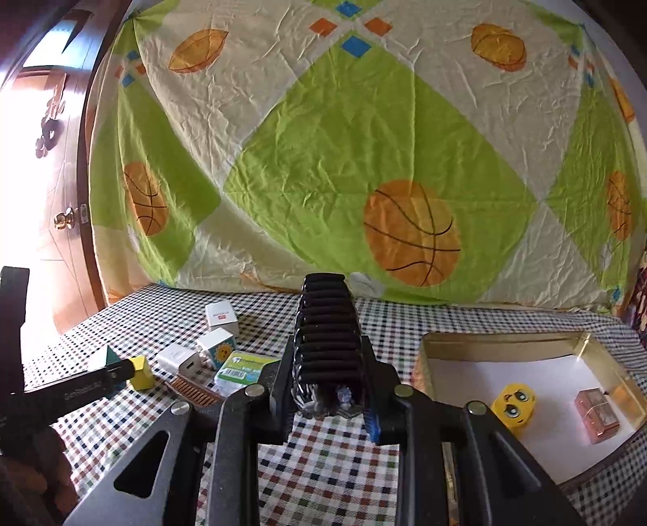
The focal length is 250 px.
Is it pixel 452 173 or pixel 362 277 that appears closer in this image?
pixel 452 173

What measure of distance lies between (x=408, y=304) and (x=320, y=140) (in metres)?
0.306

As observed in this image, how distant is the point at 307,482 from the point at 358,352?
0.135m

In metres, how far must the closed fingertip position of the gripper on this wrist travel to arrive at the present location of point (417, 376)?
0.140

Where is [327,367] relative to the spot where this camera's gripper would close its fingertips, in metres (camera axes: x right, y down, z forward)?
(-0.001, -0.005, -0.046)

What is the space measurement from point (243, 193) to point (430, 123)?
1.020 ft

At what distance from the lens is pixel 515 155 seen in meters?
0.274

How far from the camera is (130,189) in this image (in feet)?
1.235

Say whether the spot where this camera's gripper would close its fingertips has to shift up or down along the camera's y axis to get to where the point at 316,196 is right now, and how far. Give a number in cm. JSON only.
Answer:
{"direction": "up", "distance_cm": 15.6}

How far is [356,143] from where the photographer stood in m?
0.315

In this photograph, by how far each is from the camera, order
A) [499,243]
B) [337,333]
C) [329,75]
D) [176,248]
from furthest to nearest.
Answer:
1. [176,248]
2. [499,243]
3. [329,75]
4. [337,333]

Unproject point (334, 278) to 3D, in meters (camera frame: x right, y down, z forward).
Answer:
(0.004, 0.000, 0.124)

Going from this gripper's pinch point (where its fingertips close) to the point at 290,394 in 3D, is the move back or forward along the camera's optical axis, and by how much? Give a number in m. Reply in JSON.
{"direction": "back", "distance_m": 0.048}

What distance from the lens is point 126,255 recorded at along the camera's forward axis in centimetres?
47.7

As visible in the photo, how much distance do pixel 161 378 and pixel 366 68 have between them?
501mm

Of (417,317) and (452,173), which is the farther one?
(417,317)

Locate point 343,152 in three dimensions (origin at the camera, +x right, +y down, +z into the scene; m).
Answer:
(0.024, -0.179, 0.322)

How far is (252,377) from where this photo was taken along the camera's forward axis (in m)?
0.216

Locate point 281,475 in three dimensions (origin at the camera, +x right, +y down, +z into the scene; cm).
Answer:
(-3.4, 14.9, 14.3)

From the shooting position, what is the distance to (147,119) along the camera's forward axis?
338 mm

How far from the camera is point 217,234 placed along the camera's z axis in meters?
0.415

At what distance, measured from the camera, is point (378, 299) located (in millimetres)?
436

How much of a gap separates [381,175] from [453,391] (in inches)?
11.43

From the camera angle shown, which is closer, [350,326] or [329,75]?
[350,326]

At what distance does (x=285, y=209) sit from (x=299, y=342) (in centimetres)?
30.8

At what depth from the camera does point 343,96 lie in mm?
292

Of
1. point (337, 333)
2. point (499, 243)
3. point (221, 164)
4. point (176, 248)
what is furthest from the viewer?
point (176, 248)
